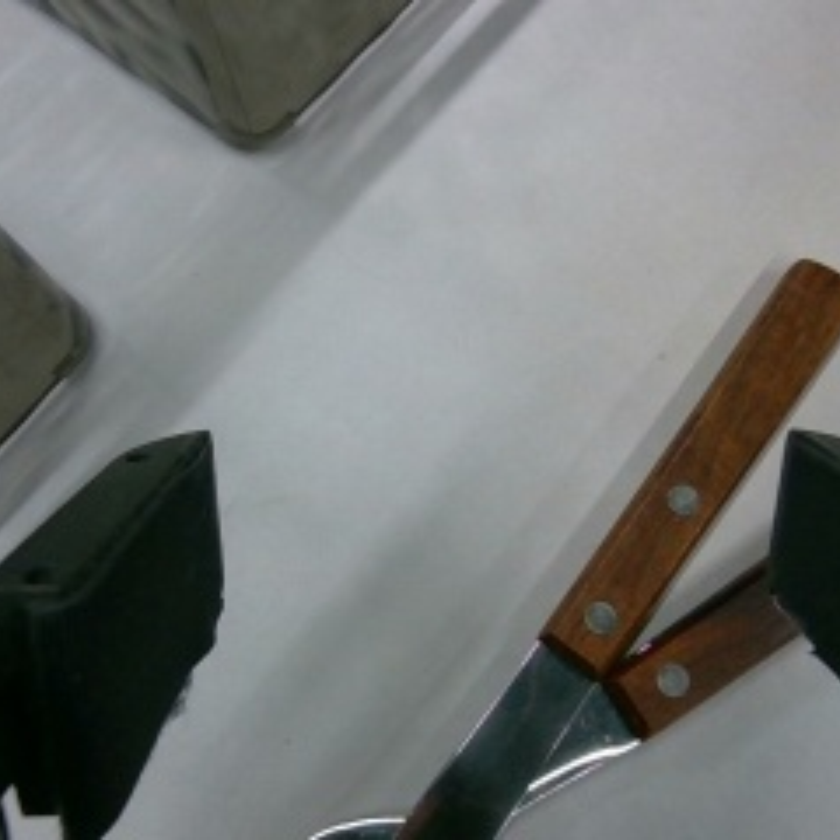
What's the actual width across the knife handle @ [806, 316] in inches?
0.5 inches
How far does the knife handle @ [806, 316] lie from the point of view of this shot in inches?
6.1 inches
